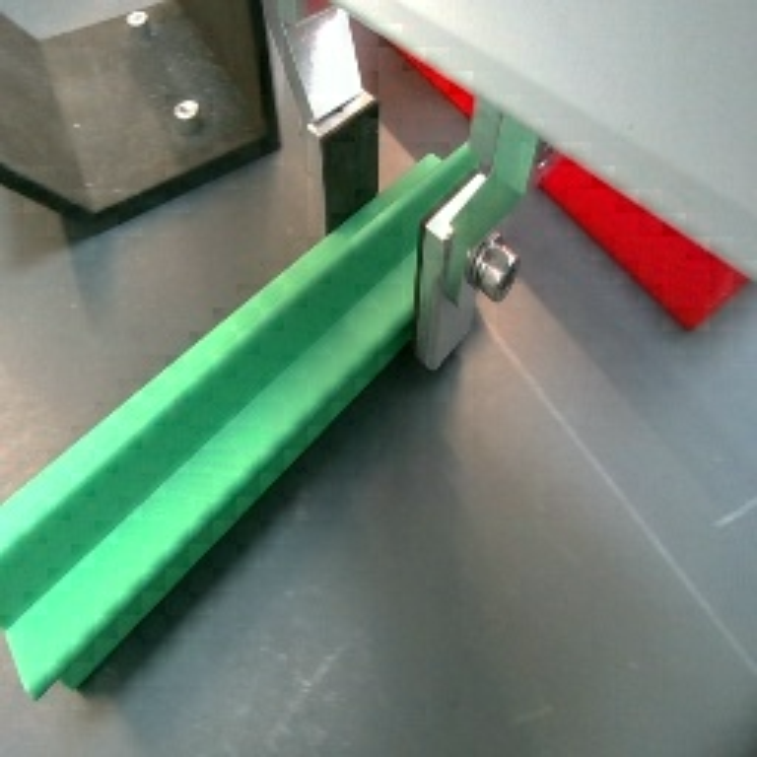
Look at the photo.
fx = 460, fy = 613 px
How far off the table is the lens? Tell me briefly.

The camera is 116mm above the table.

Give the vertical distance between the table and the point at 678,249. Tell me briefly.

The point at 678,249 is 17mm above the table.

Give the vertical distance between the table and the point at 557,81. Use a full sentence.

Relative to the table, the height of the point at 557,81 is 82mm.

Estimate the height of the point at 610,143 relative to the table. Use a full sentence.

Relative to the table, the height of the point at 610,143 is 79mm.

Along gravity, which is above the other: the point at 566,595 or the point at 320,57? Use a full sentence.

Of the point at 566,595 and the point at 320,57, the point at 320,57 is higher.

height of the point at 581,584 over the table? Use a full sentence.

Measured up from the table, the point at 581,584 is at 0mm.

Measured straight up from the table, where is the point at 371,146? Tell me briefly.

The point at 371,146 is 30mm above the table.

